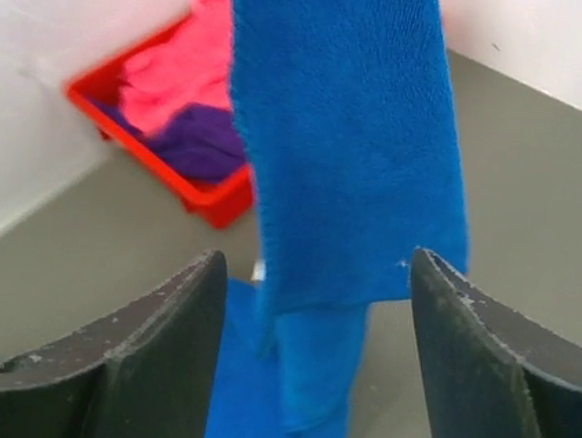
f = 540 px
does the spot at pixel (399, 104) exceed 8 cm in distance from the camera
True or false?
True.

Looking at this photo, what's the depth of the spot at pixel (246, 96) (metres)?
0.180 m.

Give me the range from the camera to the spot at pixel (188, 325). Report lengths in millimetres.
110 mm.

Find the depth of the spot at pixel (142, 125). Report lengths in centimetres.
70.0 cm.

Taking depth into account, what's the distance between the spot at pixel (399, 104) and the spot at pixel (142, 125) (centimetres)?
56.9 cm.

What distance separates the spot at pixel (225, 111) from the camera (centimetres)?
72.4 cm.

